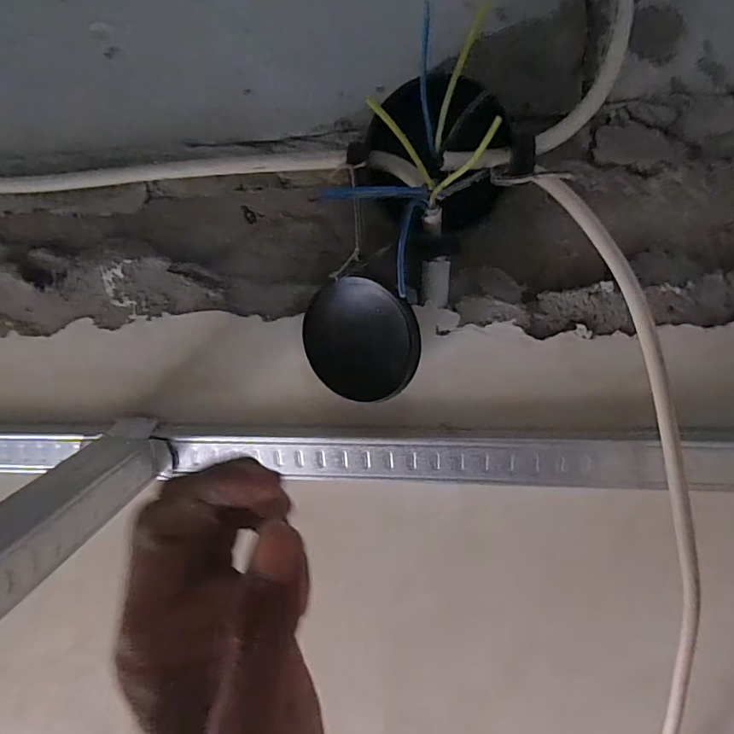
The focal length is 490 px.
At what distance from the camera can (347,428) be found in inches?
13.68

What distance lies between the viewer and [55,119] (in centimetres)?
34.4

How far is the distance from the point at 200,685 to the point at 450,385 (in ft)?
0.742

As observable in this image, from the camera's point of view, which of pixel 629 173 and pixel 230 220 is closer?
pixel 629 173

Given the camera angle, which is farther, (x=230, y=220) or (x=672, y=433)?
(x=230, y=220)

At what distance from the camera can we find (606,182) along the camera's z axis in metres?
0.299

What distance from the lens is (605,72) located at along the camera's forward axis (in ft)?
0.863

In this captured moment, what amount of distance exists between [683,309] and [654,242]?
4.4 centimetres

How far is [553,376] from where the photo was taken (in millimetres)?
316

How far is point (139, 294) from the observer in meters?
0.348

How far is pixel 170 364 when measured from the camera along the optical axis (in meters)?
0.356

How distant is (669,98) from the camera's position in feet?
0.921

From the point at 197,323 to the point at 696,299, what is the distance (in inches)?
12.57

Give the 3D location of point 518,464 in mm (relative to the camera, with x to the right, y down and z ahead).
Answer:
(99, 64, 321)

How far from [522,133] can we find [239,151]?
18.3 centimetres

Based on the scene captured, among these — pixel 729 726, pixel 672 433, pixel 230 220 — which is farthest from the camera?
pixel 729 726

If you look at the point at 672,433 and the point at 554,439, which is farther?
the point at 554,439

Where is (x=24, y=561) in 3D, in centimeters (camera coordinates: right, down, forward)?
(-17.6, 10.0, 25.4)

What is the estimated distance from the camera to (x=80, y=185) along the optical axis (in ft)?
1.135

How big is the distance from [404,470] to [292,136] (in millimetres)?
234

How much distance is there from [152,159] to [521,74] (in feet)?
0.796

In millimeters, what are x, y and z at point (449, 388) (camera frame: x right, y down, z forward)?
(55, 15, 331)

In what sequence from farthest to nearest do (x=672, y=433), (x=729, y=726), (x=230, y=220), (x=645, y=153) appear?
(x=729, y=726) > (x=230, y=220) > (x=645, y=153) > (x=672, y=433)
